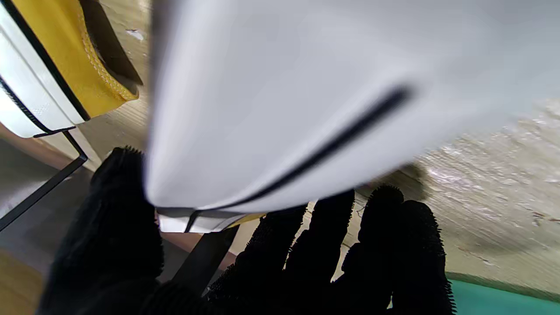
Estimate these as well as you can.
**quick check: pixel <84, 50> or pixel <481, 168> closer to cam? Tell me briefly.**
Pixel <481, 168> is the nearer one.

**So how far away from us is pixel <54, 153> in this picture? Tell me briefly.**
Approximately 44.5 centimetres.

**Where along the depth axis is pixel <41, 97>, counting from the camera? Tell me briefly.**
Somewhere near 11.7 centimetres.

